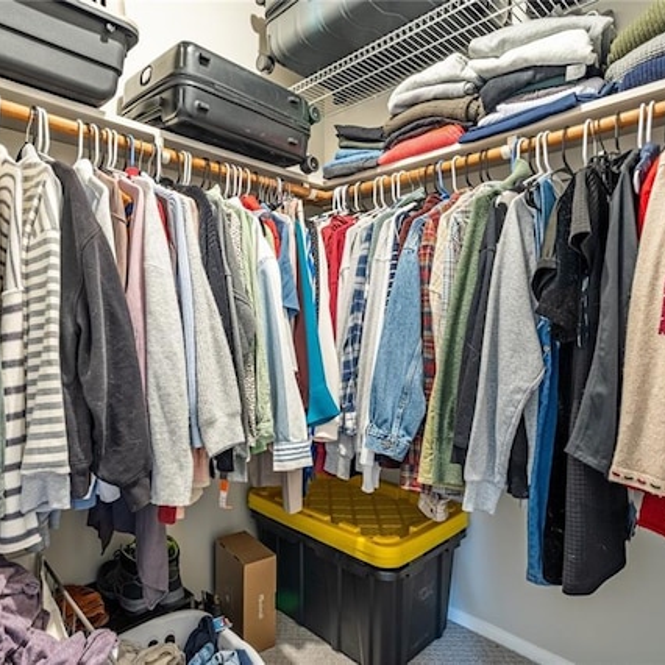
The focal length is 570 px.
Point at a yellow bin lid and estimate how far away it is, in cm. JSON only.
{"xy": [362, 520], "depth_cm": 180.9}
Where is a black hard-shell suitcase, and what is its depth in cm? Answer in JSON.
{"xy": [222, 106], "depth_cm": 153.3}
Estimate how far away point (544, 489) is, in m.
1.18
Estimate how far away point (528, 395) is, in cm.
116.5
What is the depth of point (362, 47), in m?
1.81
